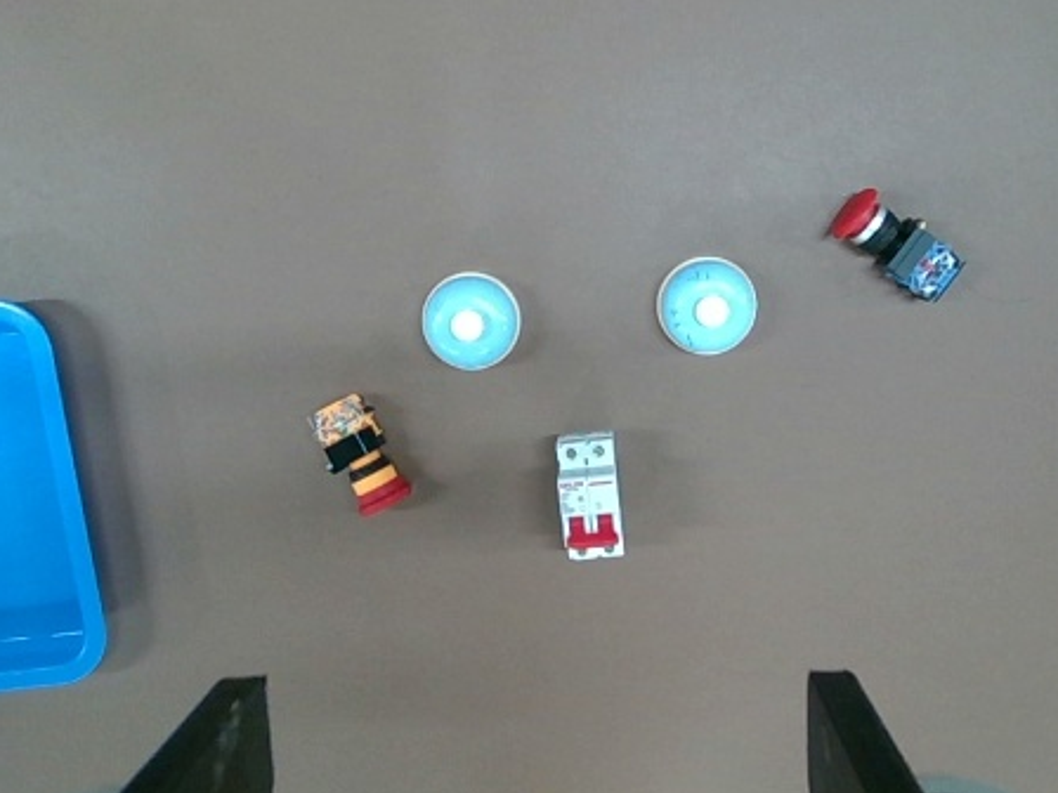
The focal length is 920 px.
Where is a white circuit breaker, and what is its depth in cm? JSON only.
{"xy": [584, 454], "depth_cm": 57.6}
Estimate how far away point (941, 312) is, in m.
0.602
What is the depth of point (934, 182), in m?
0.591
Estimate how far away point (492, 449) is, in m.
0.620
